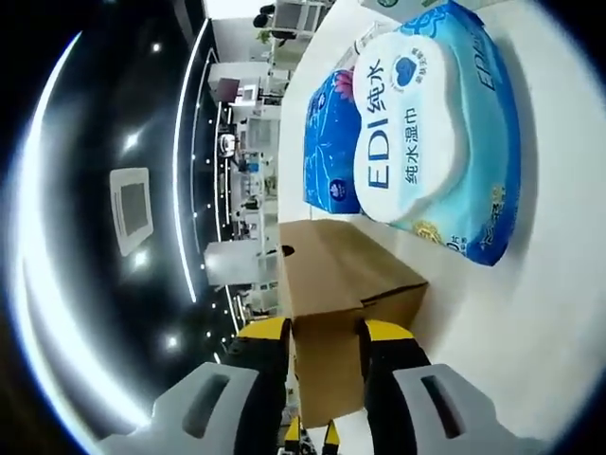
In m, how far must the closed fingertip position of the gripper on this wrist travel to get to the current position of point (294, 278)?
0.037

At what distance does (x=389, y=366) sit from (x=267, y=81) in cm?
384.1

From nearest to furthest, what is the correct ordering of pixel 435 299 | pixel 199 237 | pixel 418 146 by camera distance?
pixel 418 146, pixel 435 299, pixel 199 237

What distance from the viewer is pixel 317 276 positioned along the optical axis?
0.451 ft

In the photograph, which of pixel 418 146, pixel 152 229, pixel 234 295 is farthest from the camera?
pixel 234 295

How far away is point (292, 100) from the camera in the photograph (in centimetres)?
61.5

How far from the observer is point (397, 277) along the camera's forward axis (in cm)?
13.6

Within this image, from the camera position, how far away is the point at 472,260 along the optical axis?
0.217 feet

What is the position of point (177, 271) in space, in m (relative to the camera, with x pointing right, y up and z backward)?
(-2.767, -0.797, -3.201)

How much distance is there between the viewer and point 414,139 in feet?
0.227

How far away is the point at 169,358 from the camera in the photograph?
2.244 meters

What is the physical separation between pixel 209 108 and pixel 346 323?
6.678 meters

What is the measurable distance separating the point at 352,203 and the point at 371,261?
0.051 m

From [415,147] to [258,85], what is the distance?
3716 millimetres

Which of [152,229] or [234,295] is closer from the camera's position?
[152,229]

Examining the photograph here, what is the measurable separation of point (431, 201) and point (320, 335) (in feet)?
0.291

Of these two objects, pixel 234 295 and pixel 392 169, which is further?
pixel 234 295

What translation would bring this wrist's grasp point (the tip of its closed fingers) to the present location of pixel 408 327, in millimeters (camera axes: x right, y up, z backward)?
(70, -31, -24)

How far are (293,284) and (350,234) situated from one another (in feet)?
0.370

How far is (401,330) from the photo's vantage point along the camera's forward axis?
9.1 centimetres

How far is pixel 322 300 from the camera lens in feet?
0.367

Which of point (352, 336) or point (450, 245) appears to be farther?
point (352, 336)

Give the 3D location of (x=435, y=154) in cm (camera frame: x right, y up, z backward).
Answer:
(4.4, 2.9, -6.2)

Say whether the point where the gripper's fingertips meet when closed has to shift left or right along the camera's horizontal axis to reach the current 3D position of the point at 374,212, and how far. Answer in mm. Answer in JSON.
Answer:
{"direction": "right", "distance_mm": 20}

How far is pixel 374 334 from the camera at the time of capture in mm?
91

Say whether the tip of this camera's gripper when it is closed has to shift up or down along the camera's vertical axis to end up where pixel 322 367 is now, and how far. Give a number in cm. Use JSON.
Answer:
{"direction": "down", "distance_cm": 3.2}

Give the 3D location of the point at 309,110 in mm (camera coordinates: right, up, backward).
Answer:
(-9, 136, -196)
